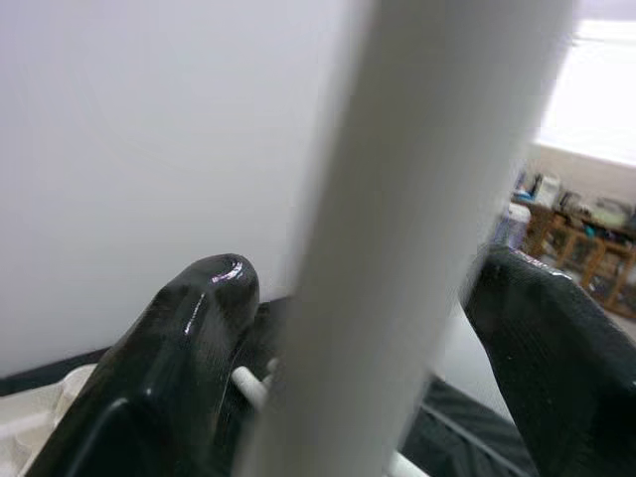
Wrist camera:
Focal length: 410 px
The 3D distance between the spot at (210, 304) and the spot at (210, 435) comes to 2 cm.
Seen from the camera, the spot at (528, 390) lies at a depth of 7 cm.
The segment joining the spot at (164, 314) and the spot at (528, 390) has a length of 7 cm.
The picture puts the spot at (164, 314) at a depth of 7 cm.
